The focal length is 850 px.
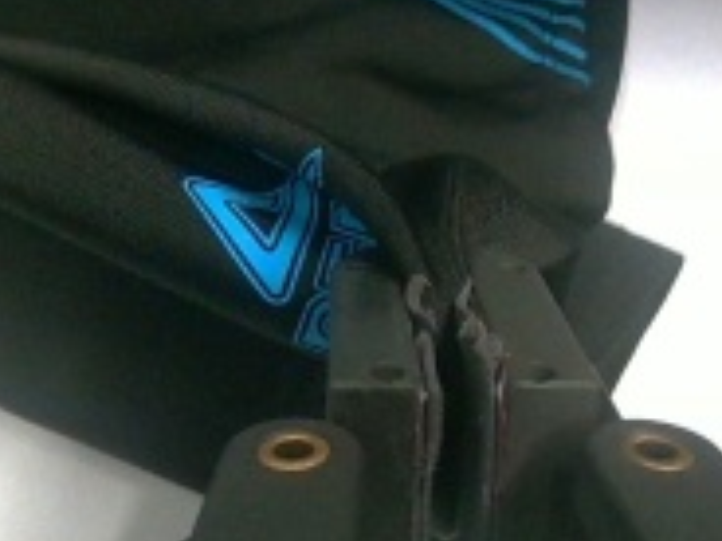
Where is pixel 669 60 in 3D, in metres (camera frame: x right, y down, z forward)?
(0.086, -0.059, 0.242)

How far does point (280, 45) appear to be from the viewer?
0.22 m

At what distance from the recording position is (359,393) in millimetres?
79

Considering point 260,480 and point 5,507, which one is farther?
point 5,507

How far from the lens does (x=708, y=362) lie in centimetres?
20.4

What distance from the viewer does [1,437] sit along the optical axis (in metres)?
0.18

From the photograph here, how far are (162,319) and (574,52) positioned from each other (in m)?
0.13

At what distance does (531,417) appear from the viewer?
0.256 feet

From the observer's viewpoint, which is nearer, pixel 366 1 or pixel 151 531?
pixel 151 531

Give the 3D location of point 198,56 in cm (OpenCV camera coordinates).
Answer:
(-4.1, -5.4, 21.7)

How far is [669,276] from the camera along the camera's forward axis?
8.02 inches

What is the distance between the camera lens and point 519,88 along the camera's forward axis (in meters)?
0.21

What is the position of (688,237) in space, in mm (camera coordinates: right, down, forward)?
(83, -8, 219)

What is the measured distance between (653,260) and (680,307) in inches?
0.61

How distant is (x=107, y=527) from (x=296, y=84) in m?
0.11

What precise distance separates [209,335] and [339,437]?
11.3cm

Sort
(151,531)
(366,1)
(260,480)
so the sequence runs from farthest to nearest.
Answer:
(366,1)
(151,531)
(260,480)

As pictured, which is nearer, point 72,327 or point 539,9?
point 72,327

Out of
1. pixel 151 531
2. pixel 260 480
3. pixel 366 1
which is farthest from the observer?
pixel 366 1

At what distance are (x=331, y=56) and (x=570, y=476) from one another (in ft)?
0.51

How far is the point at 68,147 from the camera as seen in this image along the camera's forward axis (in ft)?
0.50

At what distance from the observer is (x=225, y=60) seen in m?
0.21
